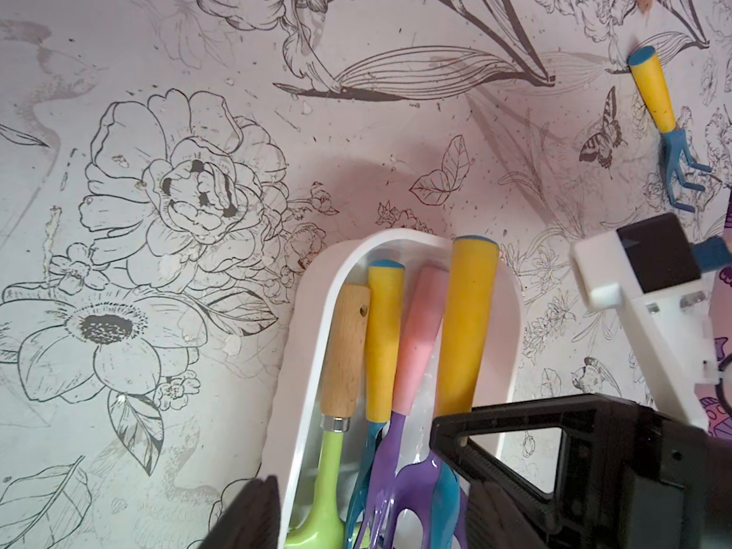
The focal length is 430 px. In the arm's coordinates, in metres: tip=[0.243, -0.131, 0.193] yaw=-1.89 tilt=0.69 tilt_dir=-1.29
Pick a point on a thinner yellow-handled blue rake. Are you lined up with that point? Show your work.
Thinner yellow-handled blue rake: at (382, 345)
Spot straight below the gripper: (196, 330)
Gap right in the picture ≈ 0.108 m
Gap up in the picture ≈ -0.019 m
Picture right, in the arm's axes = (cos(yaw), sin(yaw)) = (cos(-1.89), sin(-1.89)) = (-0.314, -0.949)
Picture up, in the arm's axes = (-sin(yaw), cos(yaw)) = (0.949, -0.314)
Move = gap right × picture right + gap up × picture up = 0.108 × (-0.314, -0.949) + (-0.019) × (0.949, -0.314) = (-0.052, -0.097) m
Target = tip + move = (0.243, -0.131) + (-0.052, -0.097) = (0.191, -0.228) m
Distance to move = √((-0.052)² + (-0.097)²) = 0.110 m
Lined up (within 0.02 m)? 0.110 ≥ 0.02, so no
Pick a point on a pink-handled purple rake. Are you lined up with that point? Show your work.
Pink-handled purple rake: at (419, 338)
Spot straight below the gripper: (196, 330)
Gap right in the picture ≈ 0.136 m
Gap up in the picture ≈ -0.018 m
Picture right, in the arm's axes = (cos(yaw), sin(yaw)) = (cos(-1.89), sin(-1.89)) = (-0.314, -0.949)
Picture up, in the arm's axes = (-sin(yaw), cos(yaw)) = (0.949, -0.314)
Move = gap right × picture right + gap up × picture up = 0.136 × (-0.314, -0.949) + (-0.018) × (0.949, -0.314) = (-0.060, -0.123) m
Target = tip + move = (0.243, -0.131) + (-0.060, -0.123) = (0.183, -0.254) m
Distance to move = √((-0.060)² + (-0.123)²) = 0.137 m
Lined up (within 0.02 m)? 0.137 ≥ 0.02, so no
